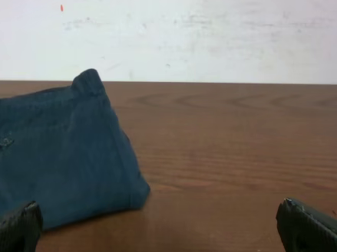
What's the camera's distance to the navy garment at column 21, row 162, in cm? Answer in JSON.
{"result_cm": 25.5}

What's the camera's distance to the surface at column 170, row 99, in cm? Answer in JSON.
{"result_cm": 53.4}

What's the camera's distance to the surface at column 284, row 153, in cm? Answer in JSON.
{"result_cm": 39.6}

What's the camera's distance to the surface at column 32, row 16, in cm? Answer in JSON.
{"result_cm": 52.3}

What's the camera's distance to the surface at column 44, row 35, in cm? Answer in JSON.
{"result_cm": 54.3}

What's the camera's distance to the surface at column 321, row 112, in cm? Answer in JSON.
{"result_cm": 50.9}

